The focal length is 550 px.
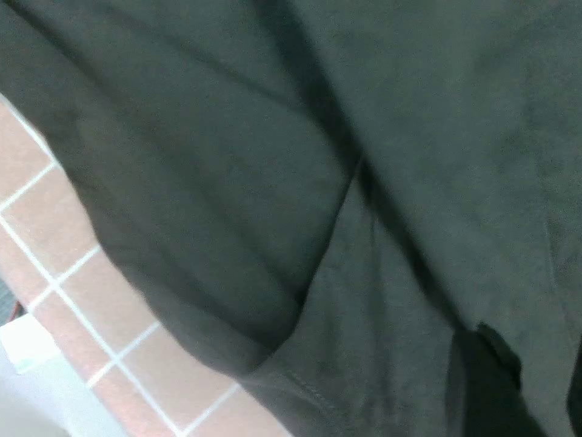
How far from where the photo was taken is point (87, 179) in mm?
274

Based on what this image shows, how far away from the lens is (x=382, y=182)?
264 millimetres

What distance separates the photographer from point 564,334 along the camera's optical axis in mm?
251

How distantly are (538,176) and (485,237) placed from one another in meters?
0.039

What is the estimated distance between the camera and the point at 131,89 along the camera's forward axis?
0.913ft

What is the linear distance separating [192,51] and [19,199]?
0.110 metres

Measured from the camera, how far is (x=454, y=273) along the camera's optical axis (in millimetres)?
257

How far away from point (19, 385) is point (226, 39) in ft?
1.147

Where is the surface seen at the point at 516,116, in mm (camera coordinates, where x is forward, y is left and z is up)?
(264, -110, 50)

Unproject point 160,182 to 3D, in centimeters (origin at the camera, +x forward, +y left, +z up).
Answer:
(26.9, 6.2, 1.7)

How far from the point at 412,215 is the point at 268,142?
3.10 inches

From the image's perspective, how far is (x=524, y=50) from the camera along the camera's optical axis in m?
0.267

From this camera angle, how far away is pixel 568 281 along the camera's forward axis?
254mm

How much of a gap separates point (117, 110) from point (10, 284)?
9.8 cm

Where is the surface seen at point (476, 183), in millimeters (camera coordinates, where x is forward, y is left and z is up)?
(262, -90, 17)

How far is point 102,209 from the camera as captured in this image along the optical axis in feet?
0.889

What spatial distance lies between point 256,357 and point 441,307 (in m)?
0.090

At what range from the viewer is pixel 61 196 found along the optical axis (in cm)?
27.6
